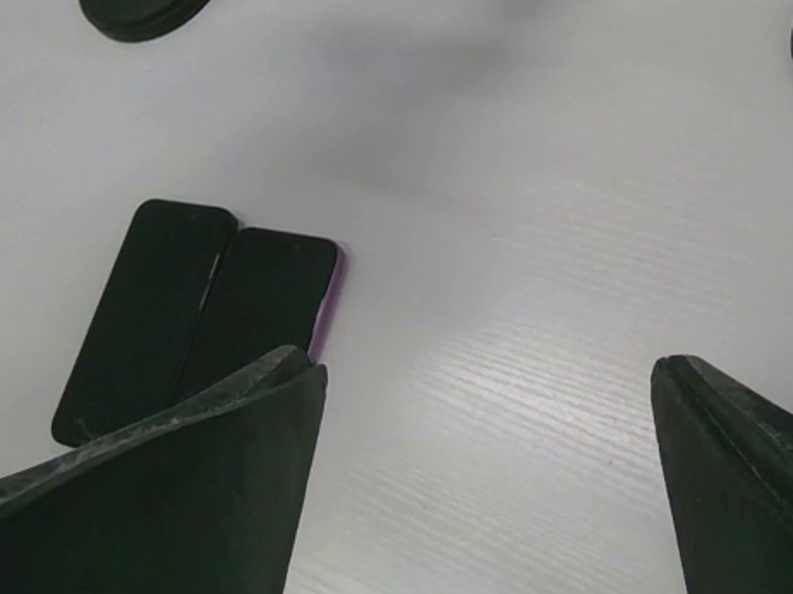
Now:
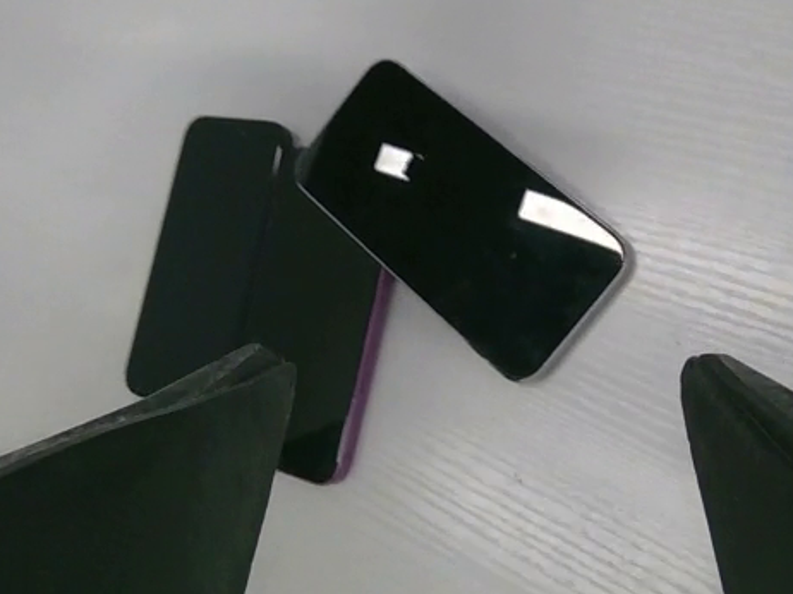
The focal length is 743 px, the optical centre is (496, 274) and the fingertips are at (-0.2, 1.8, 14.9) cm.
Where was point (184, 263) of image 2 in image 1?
[123, 326]
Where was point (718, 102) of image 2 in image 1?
[584, 216]
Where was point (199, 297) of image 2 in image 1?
[136, 358]
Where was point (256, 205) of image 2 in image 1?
[199, 282]
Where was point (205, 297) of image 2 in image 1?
[141, 358]
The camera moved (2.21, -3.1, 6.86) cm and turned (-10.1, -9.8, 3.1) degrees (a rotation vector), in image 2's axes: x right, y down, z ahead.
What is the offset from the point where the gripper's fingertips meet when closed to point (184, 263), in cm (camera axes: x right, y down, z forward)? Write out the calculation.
Same point in image 1: (123, 326)
Lens distortion: small
With the camera's turn undone = (123, 326) rotated by (10.1, 9.8, -3.1) degrees = (270, 211)
Disparity in x = 270 − 184 = 86 px
Pixels from centre = 270 − 496 = -226 px
Depth = (focal length × move right − pixels from centre × move ahead) ÷ disparity = (743 × 2.21 − (-226) × 6.86) ÷ 86 = (1642.03 − (-1550.36)) ÷ 86 = 3192.39 ÷ 86 = 37.1 cm
Right of the camera = (x − centre x) × depth ÷ focal length = (184 − 496) × 37.1 ÷ 743 = -15.6 cm
Down from the camera = (y − centre y) × depth ÷ focal length = (263 − 274) × 37.1 ÷ 743 = -0.5 cm
From the fingertips = (right, down, depth) − fingertips = (-15.6, -0.5, 37.1) − (-0.2, 1.8, 14.9) = (-15.4, -2.3, 22.2) cm
Between the fingers? no
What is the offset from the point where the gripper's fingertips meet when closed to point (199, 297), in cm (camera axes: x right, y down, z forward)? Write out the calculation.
Same point in image 1: (136, 358)
Lens distortion: small
With the camera's turn undone = (136, 358) rotated by (10.1, 9.8, -3.1) degrees = (285, 240)
Disparity in x = 285 − 199 = 86 px
Pixels from centre = 285 − 496 = -211 px
Depth = (focal length × move right − pixels from centre × move ahead) ÷ disparity = (743 × 2.21 − (-211) × 6.86) ÷ 86 = (1642.03 − (-1447.46)) ÷ 86 = 3089.49 ÷ 86 = 35.9 cm
Right of the camera = (x − centre x) × depth ÷ focal length = (199 − 496) × 35.9 ÷ 743 = -14.4 cm
Down from the camera = (y − centre y) × depth ÷ focal length = (297 − 274) × 35.9 ÷ 743 = 1.1 cm
From the fingertips = (right, down, depth) − fingertips = (-14.4, 1.1, 35.9) − (-0.2, 1.8, 14.9) = (-14.2, -0.7, 21.0) cm
Between the fingers? no
